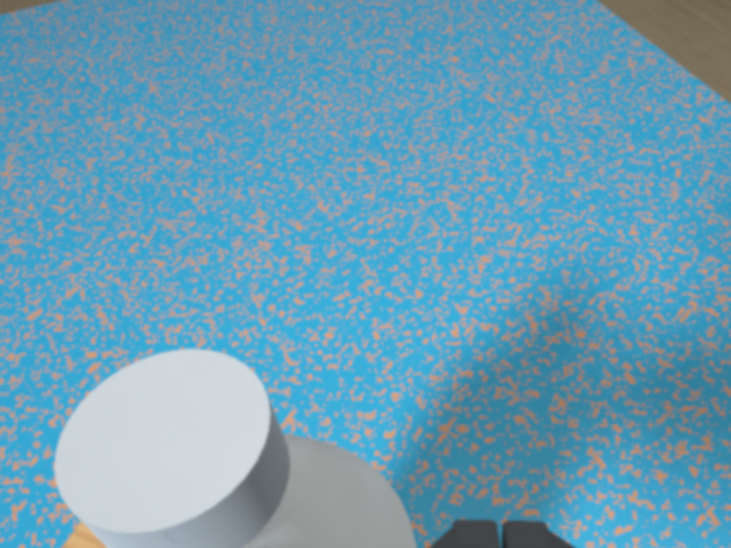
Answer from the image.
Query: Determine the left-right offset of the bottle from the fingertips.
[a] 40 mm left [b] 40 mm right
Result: [a]
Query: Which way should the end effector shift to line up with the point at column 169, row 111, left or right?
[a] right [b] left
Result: [b]
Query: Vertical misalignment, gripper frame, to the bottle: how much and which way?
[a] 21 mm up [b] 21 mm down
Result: [a]
